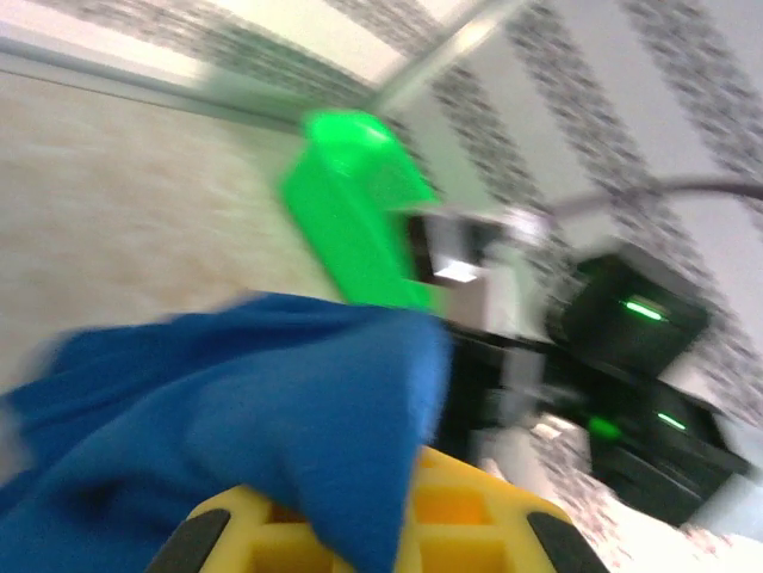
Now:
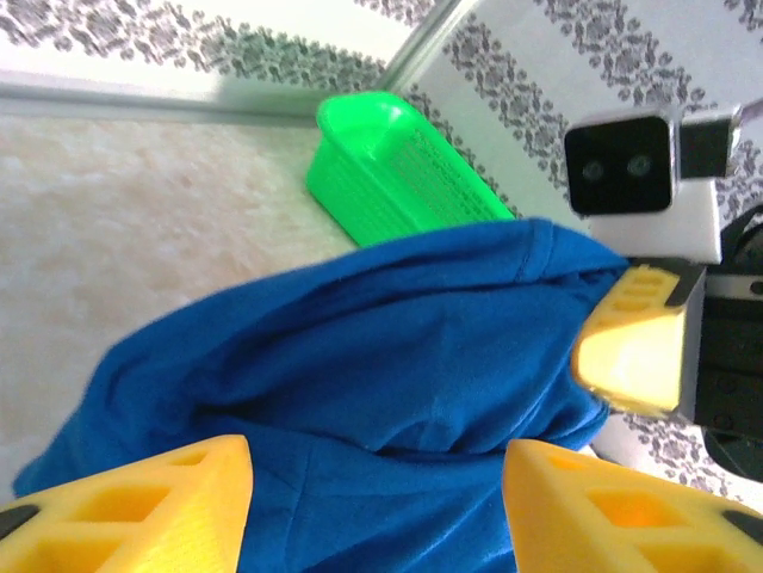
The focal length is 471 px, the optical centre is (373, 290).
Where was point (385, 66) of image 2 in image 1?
[374, 88]
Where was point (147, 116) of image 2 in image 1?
[127, 93]
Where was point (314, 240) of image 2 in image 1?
[279, 250]
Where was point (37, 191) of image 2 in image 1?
out of view
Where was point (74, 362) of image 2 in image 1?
[16, 352]
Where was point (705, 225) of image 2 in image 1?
moved
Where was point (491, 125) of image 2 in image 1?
[464, 166]
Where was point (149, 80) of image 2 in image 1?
[137, 56]
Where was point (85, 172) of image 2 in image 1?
[54, 144]
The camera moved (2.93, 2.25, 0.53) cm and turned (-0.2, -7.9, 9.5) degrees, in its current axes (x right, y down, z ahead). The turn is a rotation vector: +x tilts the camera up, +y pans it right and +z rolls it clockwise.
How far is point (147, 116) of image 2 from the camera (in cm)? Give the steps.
Same point in image 1: (127, 93)
Lens distortion: small
With the camera's turn undone = (127, 93) rotated by (0.2, 7.9, -9.5) degrees = (177, 139)
Shift in x = 177 - 147 = 30 px
Pixels from centre = 177 - 373 = -196 px
Depth = (focal length × move right - pixels from centre × move ahead) / shift = (471 × 2.93 - (-196) × 0.53) / 30 = (1380.03 - (-103.88)) / 30 = 1483.91 / 30 = 49.5 cm
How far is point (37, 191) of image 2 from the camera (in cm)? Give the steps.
Same point in image 1: out of view, so can't triangulate
Estimated depth ≈ 37.1 cm
